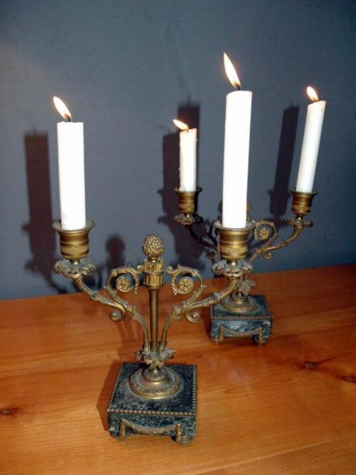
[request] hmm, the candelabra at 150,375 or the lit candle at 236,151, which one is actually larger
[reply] The candelabra.
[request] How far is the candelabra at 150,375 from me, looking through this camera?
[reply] 56.0 cm.
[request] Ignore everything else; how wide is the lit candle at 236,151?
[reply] 2.0 cm.
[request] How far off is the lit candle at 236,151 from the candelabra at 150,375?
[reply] 22.5 cm.
